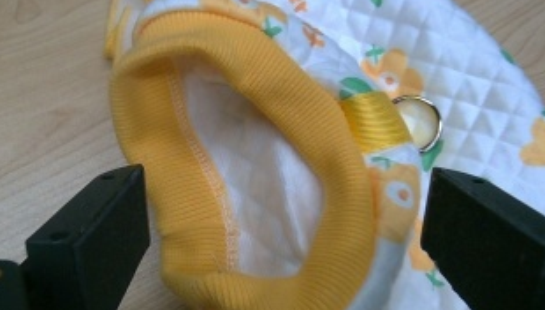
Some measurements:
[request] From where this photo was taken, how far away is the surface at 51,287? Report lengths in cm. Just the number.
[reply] 6.1
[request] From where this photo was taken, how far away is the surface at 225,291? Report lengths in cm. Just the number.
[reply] 9.4
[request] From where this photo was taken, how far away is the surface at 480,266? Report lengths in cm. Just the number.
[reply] 7.9
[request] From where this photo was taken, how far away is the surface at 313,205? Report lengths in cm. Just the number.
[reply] 12.1
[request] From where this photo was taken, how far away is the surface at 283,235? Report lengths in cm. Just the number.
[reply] 11.7
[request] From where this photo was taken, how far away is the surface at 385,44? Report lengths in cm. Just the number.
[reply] 16.9
